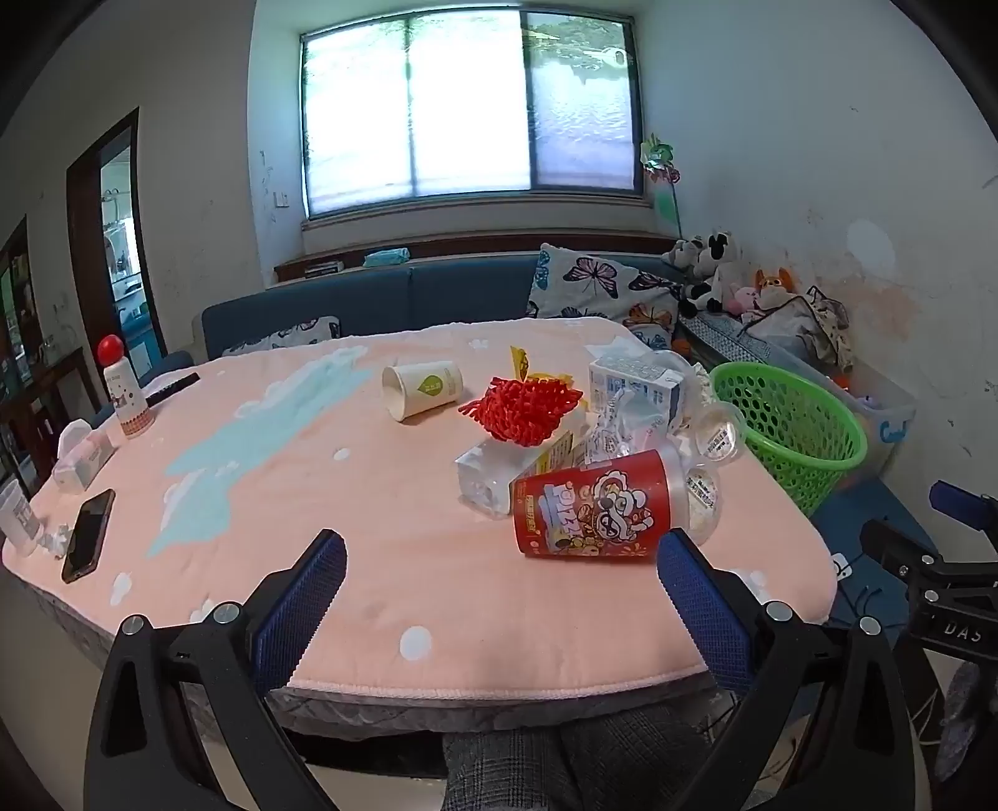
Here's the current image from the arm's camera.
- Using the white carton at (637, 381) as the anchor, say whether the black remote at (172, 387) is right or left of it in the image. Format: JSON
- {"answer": "left"}
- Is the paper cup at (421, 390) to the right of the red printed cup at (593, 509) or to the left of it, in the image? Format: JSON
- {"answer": "left"}
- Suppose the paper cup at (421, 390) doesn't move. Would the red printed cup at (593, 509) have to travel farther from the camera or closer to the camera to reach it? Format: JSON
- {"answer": "farther"}
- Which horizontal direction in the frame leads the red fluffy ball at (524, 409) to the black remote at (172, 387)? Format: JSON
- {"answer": "left"}
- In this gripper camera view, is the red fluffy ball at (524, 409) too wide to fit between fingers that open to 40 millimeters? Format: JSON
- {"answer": true}
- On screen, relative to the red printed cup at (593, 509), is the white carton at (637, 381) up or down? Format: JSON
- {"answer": "up"}
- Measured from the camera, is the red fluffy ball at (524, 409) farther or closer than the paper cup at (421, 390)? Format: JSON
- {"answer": "closer"}
